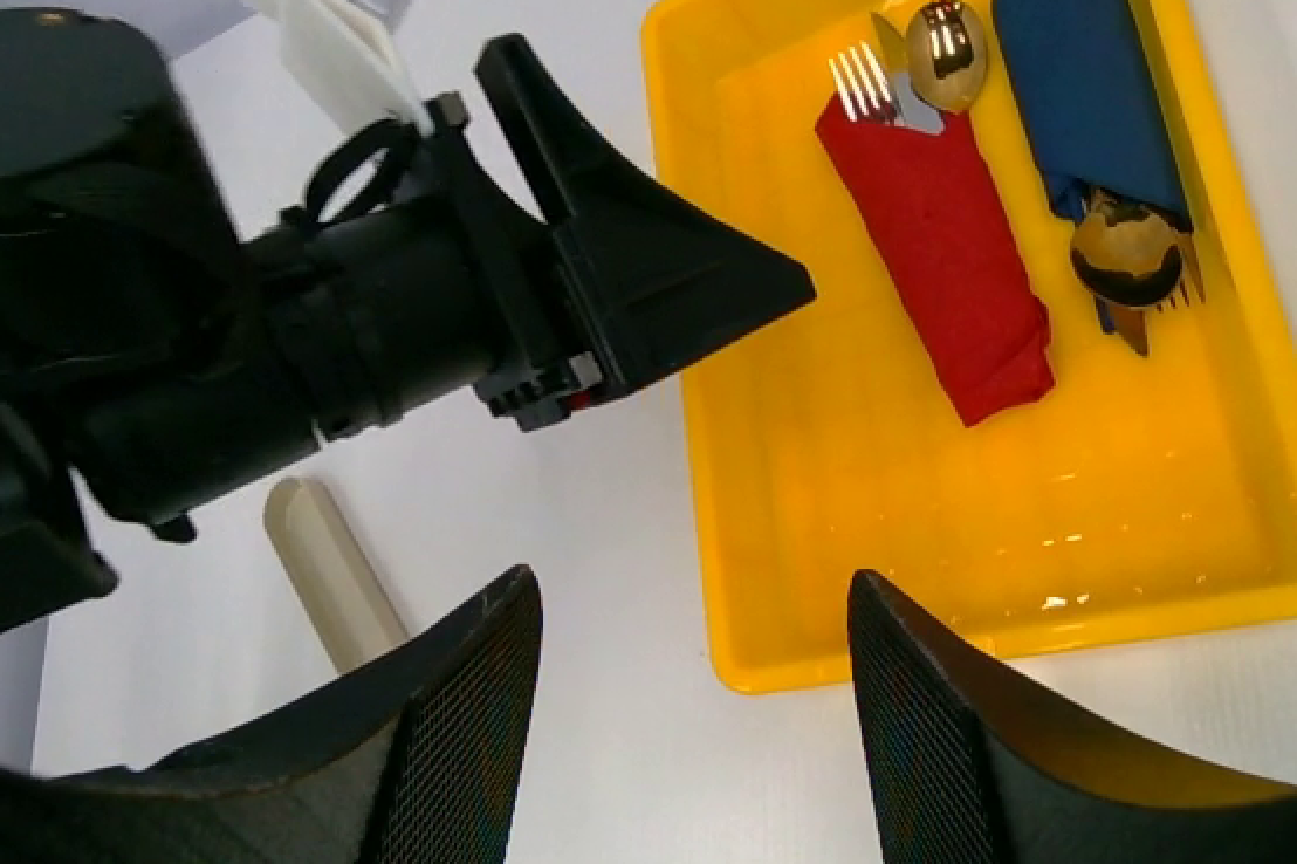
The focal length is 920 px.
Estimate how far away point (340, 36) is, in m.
0.239
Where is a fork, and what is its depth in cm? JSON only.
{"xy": [860, 80], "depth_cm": 47.9}
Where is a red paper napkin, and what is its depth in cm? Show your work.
Location: (923, 190)
Endpoints: (891, 271), (1004, 215)
Span in the image = sqrt((1004 - 891)**2 + (271 - 215)**2) = 126 px
Real span ~ 5.7 cm
Distance = focal length * real span / span in the image = 920 * 5.7 / 126 = 41.6 cm
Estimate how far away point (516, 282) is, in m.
0.246
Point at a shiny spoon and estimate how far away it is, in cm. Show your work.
Location: (944, 40)
Endpoints: (946, 1), (946, 111)
Span in the image = 111 - 1 = 110 px
Real span ~ 5.4 cm
Distance = focal length * real span / span in the image = 920 * 5.4 / 110 = 45.2 cm
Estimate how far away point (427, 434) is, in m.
0.601
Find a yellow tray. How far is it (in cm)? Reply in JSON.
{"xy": [1157, 502], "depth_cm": 38.6}
